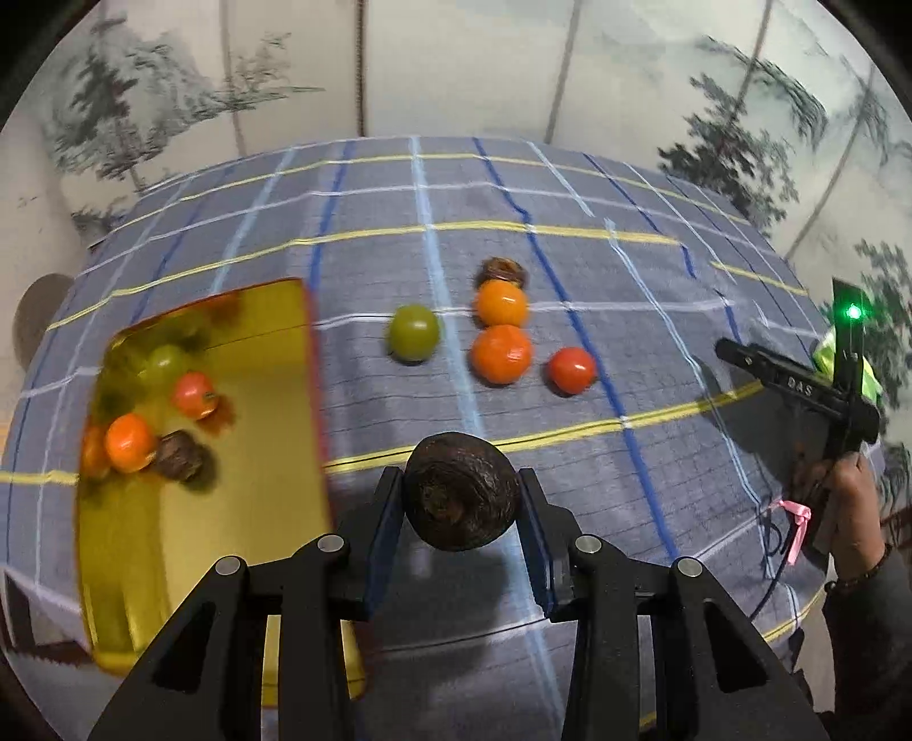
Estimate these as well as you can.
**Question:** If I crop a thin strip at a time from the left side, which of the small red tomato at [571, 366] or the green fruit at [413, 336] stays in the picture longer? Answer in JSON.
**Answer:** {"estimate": "the small red tomato"}

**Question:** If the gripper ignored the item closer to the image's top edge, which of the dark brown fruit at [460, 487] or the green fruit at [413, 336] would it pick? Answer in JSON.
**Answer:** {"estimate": "the dark brown fruit"}

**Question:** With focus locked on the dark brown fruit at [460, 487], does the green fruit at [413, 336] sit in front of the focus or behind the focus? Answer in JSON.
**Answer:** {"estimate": "behind the focus"}

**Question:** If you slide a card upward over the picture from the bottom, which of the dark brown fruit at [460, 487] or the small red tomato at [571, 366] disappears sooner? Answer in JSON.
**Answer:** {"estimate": "the dark brown fruit"}

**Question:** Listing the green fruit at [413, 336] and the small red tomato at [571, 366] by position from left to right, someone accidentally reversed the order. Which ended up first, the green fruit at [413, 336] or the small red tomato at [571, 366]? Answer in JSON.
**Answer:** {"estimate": "the small red tomato"}

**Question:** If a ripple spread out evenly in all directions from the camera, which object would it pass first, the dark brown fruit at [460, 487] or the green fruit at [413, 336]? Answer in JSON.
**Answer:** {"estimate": "the dark brown fruit"}

